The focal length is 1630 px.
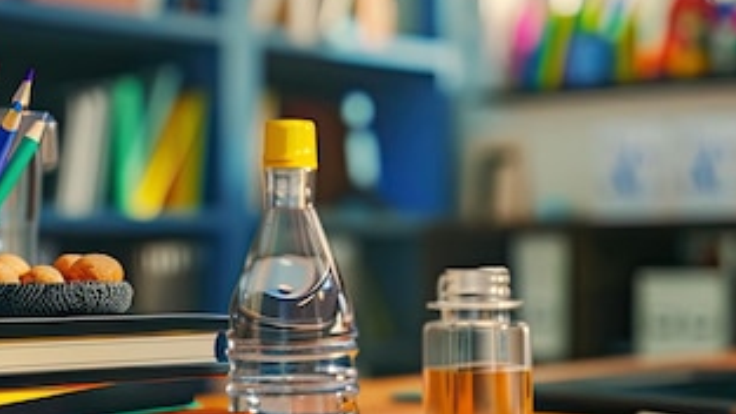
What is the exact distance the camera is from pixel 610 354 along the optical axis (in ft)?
12.8

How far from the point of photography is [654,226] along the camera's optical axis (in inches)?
148

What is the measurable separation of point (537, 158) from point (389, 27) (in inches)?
21.2

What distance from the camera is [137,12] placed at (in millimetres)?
3538

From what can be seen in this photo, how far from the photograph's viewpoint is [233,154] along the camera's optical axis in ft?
12.3

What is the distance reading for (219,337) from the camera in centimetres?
99

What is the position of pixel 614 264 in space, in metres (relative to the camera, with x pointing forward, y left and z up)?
(3.96, -0.60, -0.14)

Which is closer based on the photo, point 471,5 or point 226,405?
point 226,405

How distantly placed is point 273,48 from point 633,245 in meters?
1.00

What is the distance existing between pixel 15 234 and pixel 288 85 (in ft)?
10.5

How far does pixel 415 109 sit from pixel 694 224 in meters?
1.02

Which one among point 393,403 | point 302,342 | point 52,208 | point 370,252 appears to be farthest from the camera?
point 370,252

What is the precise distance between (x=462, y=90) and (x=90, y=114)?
4.26 ft

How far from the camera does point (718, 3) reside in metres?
4.07

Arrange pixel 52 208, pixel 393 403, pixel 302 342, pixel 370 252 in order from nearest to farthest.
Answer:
1. pixel 302 342
2. pixel 393 403
3. pixel 52 208
4. pixel 370 252

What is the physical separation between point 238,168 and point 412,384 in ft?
6.85

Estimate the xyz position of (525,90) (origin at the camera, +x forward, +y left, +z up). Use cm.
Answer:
(434, -42, 31)

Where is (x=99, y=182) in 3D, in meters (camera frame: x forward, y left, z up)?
(3.57, 0.58, 0.05)

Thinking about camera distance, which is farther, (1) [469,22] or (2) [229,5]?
(1) [469,22]

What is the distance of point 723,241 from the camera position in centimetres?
395

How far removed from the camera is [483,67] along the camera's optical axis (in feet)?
14.7

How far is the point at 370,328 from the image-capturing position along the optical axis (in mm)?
4229

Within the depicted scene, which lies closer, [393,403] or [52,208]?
[393,403]
